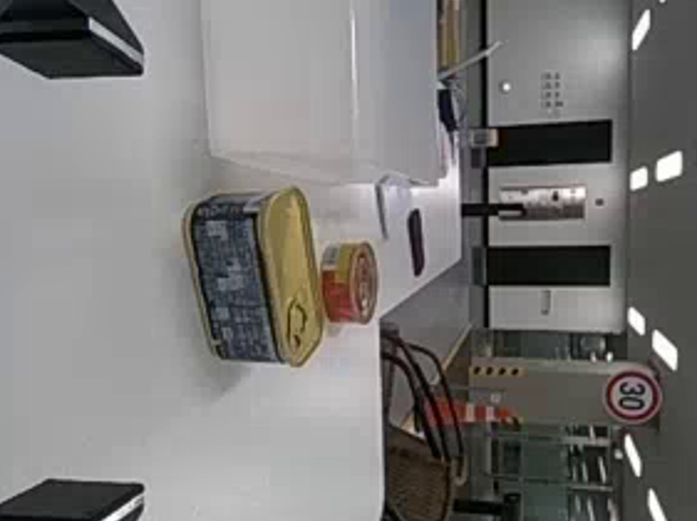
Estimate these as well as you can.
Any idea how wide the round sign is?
0.44 metres or so.
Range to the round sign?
Roughly 4.58 metres from the viewpoint.
